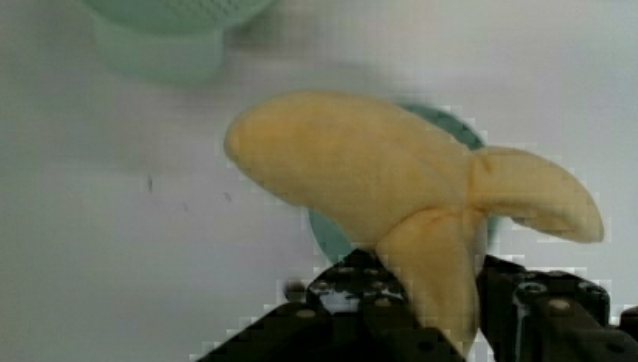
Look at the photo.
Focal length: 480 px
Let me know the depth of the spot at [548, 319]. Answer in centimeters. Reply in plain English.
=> The estimated depth of the spot at [548, 319] from the camera is 11.0 cm.
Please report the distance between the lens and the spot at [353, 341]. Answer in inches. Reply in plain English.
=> From the viewpoint of this photo, the spot at [353, 341] is 4.2 in away.
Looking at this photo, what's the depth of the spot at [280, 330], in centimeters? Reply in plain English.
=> The spot at [280, 330] is at a depth of 10.1 cm.
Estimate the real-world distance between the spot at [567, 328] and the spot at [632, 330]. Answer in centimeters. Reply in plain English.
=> From the spot at [567, 328] to the spot at [632, 330] it is 1.9 cm.
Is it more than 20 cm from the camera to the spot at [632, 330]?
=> No
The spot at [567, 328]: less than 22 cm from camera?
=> Yes
